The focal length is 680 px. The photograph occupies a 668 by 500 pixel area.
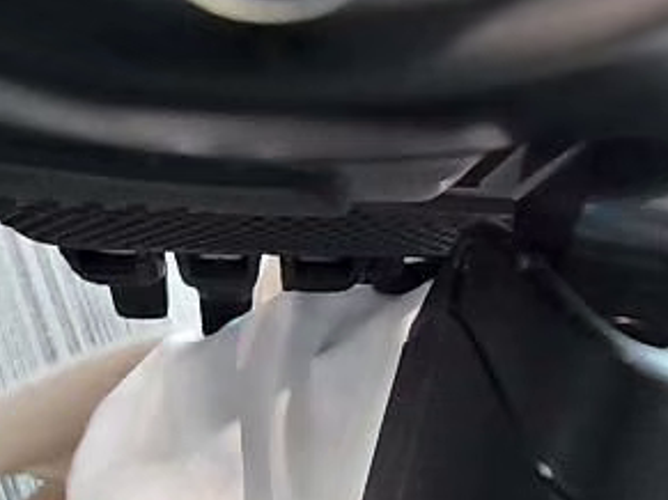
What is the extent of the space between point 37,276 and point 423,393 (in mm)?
619

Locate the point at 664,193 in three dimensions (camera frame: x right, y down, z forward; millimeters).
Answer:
(25, -4, 55)

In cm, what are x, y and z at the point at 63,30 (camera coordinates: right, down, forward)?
(-1.9, -1.5, 4.9)

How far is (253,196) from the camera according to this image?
62mm

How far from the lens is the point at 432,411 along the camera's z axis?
6.2cm

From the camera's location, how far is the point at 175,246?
84 mm

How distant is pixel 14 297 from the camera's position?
599mm

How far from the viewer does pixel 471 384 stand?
5.9cm

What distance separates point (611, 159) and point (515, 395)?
2.0 cm

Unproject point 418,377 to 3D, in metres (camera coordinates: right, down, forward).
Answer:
(0.008, 0.013, 0.067)

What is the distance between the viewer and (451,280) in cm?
6.9

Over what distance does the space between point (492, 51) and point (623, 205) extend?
0.016 m

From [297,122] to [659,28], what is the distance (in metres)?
0.025

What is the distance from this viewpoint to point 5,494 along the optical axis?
52.8 cm

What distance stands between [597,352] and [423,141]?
21 mm

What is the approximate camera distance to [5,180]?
0.061 metres

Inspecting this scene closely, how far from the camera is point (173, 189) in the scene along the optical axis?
6.1 cm
